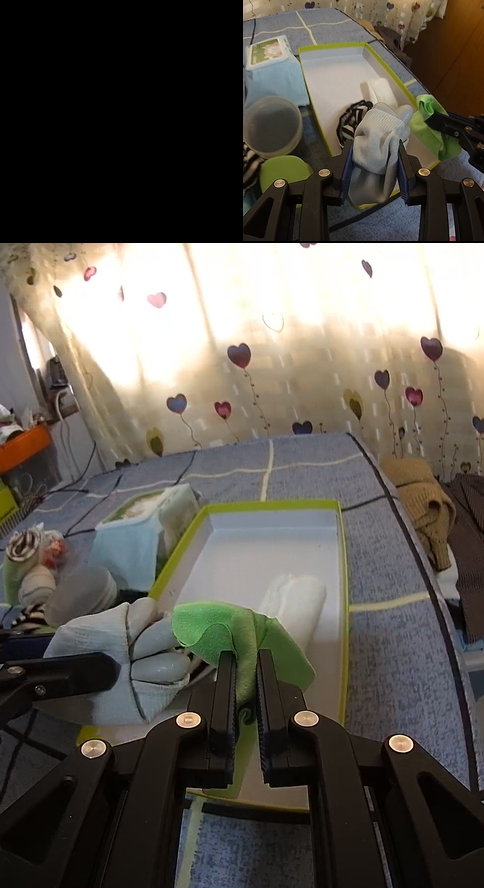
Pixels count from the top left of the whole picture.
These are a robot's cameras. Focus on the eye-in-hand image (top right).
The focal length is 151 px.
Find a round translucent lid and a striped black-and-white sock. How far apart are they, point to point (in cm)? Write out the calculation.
Round translucent lid: pixel (271, 125), depth ~ 12.7 cm
Striped black-and-white sock: pixel (352, 120), depth ~ 19.4 cm
Offset in the image plane ~ 7.6 cm
Depth offset = 19.4 - 12.7 = 6.7 cm
Total distance = sqrt(offset in the image plane**2 + depth offset**2) = sqrt(7.6**2 + 6.7**2) = 10.1 cm
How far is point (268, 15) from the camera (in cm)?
38.0
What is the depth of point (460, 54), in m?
0.779
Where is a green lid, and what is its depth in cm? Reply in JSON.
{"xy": [285, 174], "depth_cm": 10.2}
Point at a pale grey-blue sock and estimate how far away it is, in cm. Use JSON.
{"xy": [375, 137], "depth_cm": 10.3}
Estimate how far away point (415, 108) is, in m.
0.240
